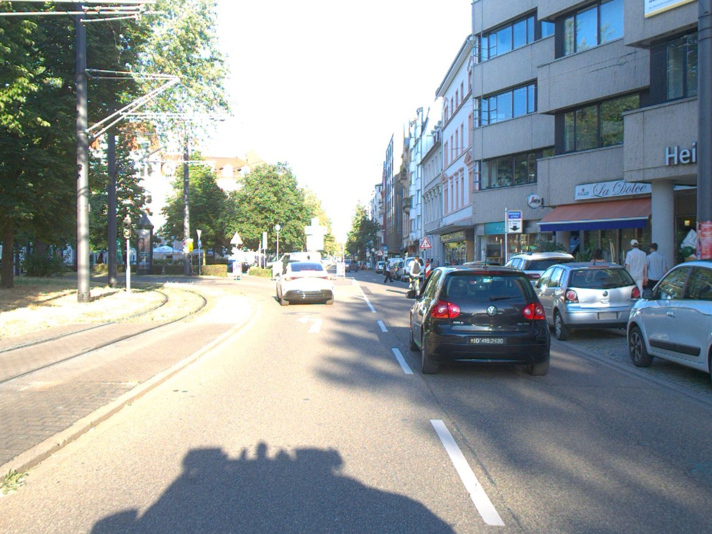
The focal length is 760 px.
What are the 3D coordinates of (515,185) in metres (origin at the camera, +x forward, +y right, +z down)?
(45.82, 9.63, -4.69)

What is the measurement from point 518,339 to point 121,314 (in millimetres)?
14738

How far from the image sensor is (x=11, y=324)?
637 inches

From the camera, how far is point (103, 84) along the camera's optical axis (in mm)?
26572

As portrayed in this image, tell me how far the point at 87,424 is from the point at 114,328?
10.2 meters

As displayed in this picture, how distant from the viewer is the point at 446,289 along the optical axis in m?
9.77

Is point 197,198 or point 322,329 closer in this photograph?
point 322,329

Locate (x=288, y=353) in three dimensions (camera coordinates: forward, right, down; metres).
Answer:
(12.65, -1.14, 1.38)

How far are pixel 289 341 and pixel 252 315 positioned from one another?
6.42 meters

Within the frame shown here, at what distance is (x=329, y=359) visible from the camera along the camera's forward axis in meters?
12.0

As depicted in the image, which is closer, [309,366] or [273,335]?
[309,366]

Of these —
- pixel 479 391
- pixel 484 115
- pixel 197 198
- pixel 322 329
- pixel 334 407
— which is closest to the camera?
pixel 334 407

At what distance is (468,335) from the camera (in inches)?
379

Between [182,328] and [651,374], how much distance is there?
988 centimetres

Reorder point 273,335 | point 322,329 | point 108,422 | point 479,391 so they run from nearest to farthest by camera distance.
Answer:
point 108,422 → point 479,391 → point 273,335 → point 322,329

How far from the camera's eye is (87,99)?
26.3 meters

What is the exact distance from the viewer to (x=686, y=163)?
21.1 meters

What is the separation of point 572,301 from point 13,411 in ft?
34.8

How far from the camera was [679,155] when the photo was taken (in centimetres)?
2107

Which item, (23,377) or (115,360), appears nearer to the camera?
(23,377)

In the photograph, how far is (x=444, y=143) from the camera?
216 feet

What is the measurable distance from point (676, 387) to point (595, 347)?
162 inches

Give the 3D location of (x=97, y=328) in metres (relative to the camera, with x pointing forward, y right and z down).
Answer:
(16.70, -5.73, 1.31)
